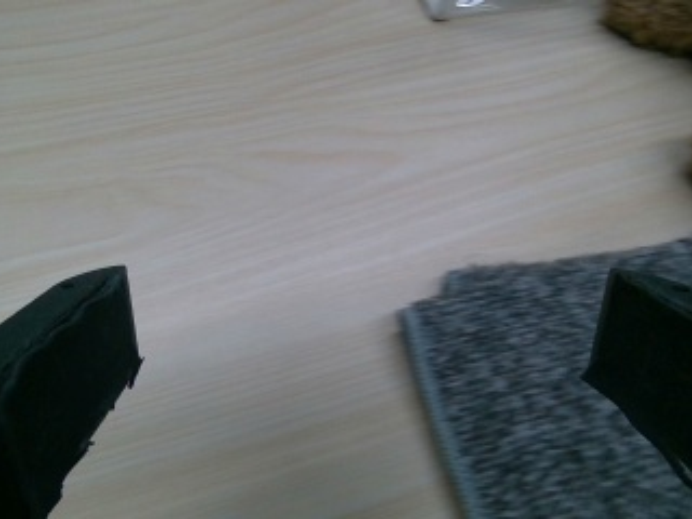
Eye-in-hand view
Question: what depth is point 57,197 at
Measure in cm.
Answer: 19.5 centimeters

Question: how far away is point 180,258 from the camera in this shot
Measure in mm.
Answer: 185 millimeters

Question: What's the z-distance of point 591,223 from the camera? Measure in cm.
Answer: 21.2 centimeters

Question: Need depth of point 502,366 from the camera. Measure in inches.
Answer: 6.5 inches

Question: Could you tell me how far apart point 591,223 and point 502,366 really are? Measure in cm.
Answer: 8.9 centimeters

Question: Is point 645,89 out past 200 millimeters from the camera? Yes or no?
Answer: yes

